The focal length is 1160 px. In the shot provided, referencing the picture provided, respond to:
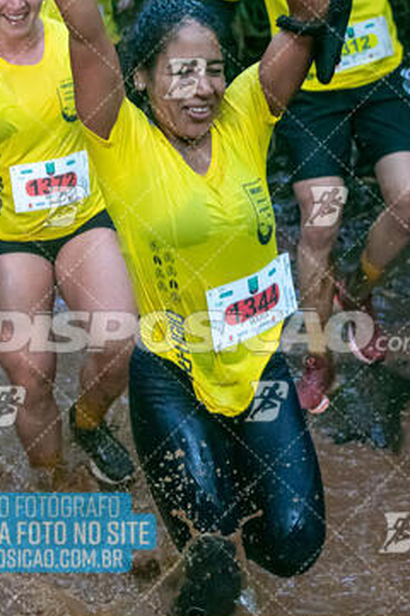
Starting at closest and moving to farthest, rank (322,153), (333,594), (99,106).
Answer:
(99,106), (333,594), (322,153)

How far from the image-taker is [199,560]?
2.88 metres

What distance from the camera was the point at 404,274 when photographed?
6.45 metres

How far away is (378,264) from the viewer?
15.5 feet

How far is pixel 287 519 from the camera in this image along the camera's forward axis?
2.98 meters

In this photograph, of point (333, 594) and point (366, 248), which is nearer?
point (333, 594)

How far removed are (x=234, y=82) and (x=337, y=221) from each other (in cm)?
154

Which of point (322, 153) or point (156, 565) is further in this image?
point (322, 153)

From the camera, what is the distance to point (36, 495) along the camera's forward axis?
413 centimetres

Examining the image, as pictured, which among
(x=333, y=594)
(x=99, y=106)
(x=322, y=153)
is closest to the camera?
(x=99, y=106)

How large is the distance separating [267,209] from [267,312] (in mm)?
269

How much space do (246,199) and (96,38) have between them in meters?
0.55

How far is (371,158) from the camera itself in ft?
15.6

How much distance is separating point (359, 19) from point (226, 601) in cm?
252

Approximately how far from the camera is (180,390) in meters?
2.95

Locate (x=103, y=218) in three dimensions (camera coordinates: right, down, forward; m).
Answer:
(-0.35, -0.31, 4.01)

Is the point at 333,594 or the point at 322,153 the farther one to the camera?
the point at 322,153

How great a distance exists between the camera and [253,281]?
301 centimetres

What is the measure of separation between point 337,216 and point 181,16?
1.76 m

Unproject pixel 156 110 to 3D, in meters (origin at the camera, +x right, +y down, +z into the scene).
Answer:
(-0.13, -0.51, 2.96)

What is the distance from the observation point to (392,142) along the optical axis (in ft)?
15.2

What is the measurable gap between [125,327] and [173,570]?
3.20 feet

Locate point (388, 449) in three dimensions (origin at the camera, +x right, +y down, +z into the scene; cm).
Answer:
(71, 55, 456)
